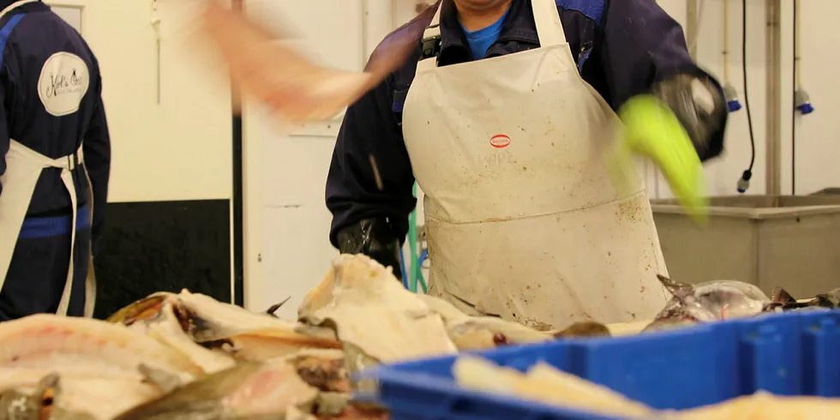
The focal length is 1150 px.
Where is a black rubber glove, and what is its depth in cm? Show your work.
Position in the image: (697, 110)
Edges: (676, 75), (721, 152)
Size in pixels = sqrt((721 - 676)^2 + (152 - 75)^2) = 89 px
Physical size ≈ 16.7 cm
Depth = focal length * physical size / size in pixels = 1150 * 16.7 / 89 = 215.8 cm
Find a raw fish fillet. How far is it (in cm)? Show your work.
Position in the image: (375, 312)
Edges: (318, 285), (455, 351)
Size in pixels = sqrt((455 - 318)^2 + (351 - 285)^2) = 152 px
Physical size ≈ 23.2 cm
Depth = focal length * physical size / size in pixels = 1150 * 23.2 / 152 = 175.5 cm
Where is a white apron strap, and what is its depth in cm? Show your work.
Position in the image: (73, 227)
Edges: (64, 315), (71, 169)
Size in pixels = sqrt((71 - 64)^2 + (315 - 169)^2) = 146 px
Physical size ≈ 47.0 cm
Depth = focal length * physical size / size in pixels = 1150 * 47.0 / 146 = 370.2 cm
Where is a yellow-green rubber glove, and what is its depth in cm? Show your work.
Position in the image: (662, 151)
Edges: (623, 105), (707, 218)
Size in pixels = sqrt((707 - 623)^2 + (218 - 105)^2) = 141 px
Physical size ≈ 24.9 cm
Depth = focal length * physical size / size in pixels = 1150 * 24.9 / 141 = 203.1 cm
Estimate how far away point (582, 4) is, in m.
2.492
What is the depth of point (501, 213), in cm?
253.0
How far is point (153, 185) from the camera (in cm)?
435.1
